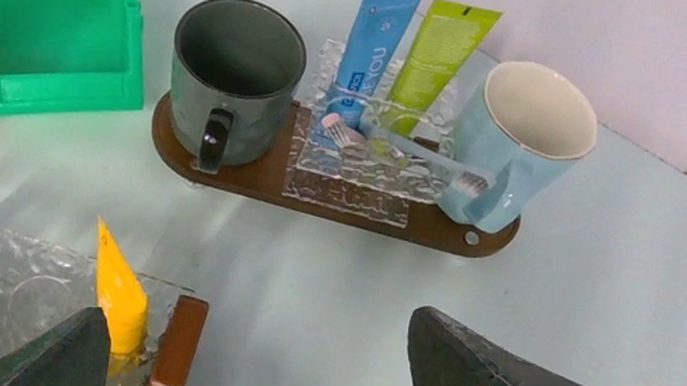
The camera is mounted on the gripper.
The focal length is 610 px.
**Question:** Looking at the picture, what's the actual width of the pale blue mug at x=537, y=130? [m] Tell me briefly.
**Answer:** I'd say 0.073 m.

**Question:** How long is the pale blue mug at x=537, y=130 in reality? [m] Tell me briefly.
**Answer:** Approximately 0.121 m.

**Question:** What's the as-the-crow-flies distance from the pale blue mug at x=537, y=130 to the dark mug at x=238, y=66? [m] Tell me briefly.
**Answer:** Close to 0.221 m.

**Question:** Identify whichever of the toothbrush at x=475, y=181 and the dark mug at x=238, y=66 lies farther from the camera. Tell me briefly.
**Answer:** It would be the dark mug.

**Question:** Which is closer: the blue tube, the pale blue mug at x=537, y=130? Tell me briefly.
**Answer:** The blue tube is closer.

